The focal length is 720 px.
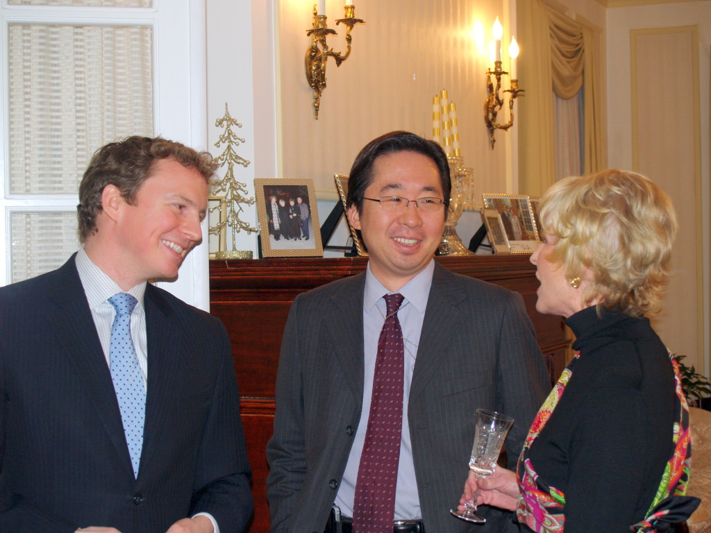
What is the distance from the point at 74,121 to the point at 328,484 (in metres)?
1.38

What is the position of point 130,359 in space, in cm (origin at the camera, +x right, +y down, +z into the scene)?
(-57, 23, 182)

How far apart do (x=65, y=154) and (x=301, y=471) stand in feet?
4.05

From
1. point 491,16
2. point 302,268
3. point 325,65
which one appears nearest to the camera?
point 302,268

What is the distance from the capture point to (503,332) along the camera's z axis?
1.94 m

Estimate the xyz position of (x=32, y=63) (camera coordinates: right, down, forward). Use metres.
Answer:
(-1.01, -0.64, 2.26)

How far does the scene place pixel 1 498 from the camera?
1601 mm

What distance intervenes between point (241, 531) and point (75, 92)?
1.44m

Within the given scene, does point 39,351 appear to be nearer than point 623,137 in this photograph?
Yes

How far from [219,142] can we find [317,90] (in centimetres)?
79

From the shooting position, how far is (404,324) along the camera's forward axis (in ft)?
6.63

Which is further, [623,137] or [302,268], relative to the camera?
[623,137]

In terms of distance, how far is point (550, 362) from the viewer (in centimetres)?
383

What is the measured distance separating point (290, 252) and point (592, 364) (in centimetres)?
165

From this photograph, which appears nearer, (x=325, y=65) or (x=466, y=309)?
(x=466, y=309)

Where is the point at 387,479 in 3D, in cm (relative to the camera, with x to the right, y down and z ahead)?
(8, 54, 182)

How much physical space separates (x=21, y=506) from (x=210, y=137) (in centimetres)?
196

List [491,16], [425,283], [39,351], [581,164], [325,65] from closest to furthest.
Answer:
[39,351]
[425,283]
[325,65]
[491,16]
[581,164]

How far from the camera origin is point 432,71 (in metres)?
4.88

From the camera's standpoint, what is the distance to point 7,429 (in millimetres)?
1653

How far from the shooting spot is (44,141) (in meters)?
2.27

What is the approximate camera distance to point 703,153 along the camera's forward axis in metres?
8.40

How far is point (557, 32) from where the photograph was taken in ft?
23.0
